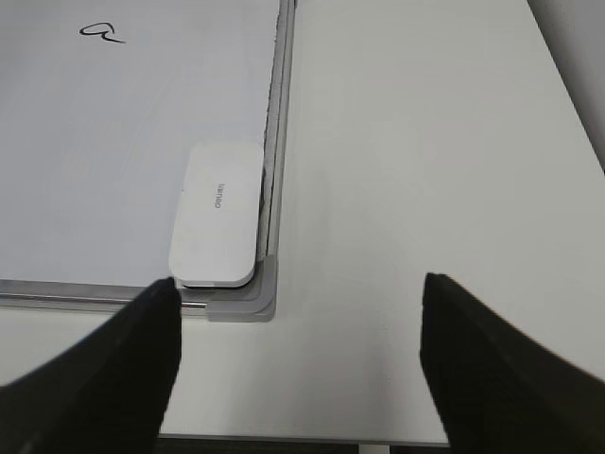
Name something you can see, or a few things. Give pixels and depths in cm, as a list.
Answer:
- white table (425, 142): 43.7 cm

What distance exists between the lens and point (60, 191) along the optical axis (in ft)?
1.283

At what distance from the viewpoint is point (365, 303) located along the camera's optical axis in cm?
34.4

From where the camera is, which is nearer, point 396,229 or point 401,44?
point 396,229

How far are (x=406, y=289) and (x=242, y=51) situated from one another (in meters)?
0.311

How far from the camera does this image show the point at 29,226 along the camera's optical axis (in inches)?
14.61

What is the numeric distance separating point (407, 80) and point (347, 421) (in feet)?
1.110

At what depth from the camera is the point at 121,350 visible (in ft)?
0.278

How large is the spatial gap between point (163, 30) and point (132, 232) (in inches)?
10.41

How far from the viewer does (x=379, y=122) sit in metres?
0.451

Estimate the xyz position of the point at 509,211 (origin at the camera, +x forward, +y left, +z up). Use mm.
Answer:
(393, -173, -1)

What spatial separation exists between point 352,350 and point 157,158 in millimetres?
236

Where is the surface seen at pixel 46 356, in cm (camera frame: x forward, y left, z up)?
(31.8, 17.5, -9.9)

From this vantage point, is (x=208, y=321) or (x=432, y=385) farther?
(x=208, y=321)

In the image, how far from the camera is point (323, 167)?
0.417 m

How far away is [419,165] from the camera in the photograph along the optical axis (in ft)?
1.380

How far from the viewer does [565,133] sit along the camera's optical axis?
1.460 ft

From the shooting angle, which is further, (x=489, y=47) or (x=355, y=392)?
(x=489, y=47)
